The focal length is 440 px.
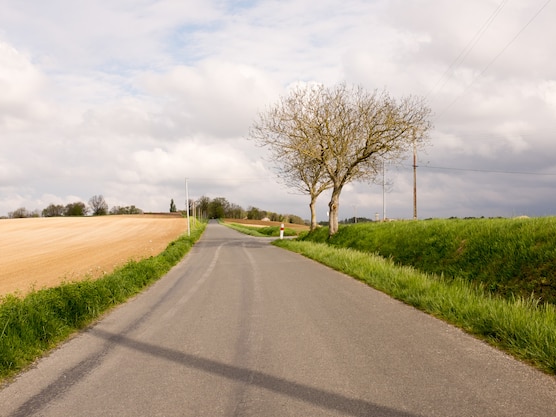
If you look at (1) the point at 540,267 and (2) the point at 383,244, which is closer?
(1) the point at 540,267

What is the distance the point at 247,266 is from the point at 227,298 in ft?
22.2

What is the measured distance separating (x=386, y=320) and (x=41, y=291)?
6694 mm

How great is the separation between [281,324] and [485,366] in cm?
301

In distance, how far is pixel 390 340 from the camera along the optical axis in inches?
232

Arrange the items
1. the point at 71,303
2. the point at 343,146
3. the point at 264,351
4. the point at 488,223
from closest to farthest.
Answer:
the point at 264,351 < the point at 71,303 < the point at 488,223 < the point at 343,146

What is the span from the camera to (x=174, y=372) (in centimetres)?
475

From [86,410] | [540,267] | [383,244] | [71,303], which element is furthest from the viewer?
[383,244]

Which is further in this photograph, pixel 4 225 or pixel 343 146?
pixel 4 225

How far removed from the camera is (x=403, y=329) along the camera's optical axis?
6568 mm

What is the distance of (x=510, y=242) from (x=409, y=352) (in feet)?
23.0

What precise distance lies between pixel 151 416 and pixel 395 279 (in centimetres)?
833

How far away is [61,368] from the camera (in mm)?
5081

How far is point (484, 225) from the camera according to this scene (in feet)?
44.9

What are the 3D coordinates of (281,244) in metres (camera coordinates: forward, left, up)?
(30.05, -0.24, -2.47)

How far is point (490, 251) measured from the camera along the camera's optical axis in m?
11.4

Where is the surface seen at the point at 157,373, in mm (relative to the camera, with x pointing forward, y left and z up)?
(4731, 1303, -1784)

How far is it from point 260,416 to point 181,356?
205 cm

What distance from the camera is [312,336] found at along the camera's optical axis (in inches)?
241

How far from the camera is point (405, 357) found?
5.15 metres

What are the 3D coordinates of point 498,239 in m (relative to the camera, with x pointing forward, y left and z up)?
(11.60, -5.79, -0.82)

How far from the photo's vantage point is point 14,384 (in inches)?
181

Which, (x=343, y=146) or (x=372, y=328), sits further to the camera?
(x=343, y=146)
